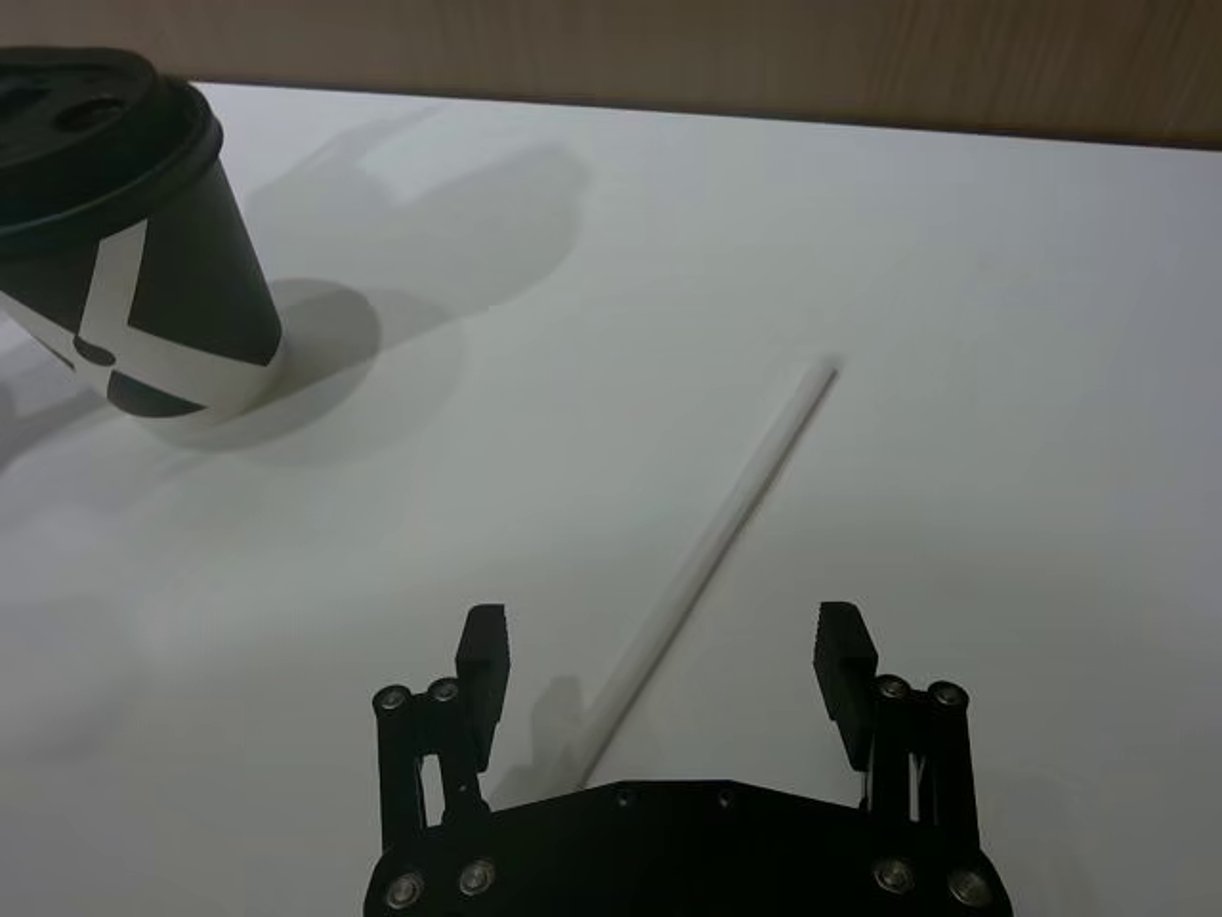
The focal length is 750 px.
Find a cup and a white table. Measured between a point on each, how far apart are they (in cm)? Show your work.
Cup: at (144, 251), depth ≈ 21.1 cm
White table: at (1070, 287), depth ≈ 29.0 cm
Difference across the image ≈ 31.1 cm
Depth difference = 29.0 - 21.1 = 7.9 cm
Total distance = √(difference across the image² + depth difference²) = √(31.1² + 7.9²) = 32.1 cm
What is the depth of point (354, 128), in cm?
40.8
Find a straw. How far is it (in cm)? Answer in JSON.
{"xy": [737, 528], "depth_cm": 23.0}
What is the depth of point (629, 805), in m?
0.110
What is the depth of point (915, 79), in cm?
35.1
